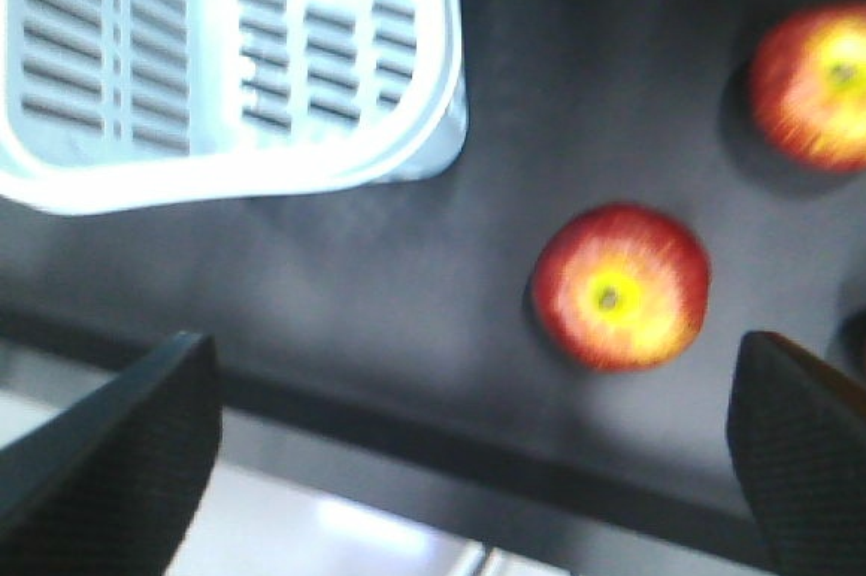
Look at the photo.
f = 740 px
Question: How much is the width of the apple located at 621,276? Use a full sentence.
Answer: The width of the apple located at 621,276 is 77 millimetres.

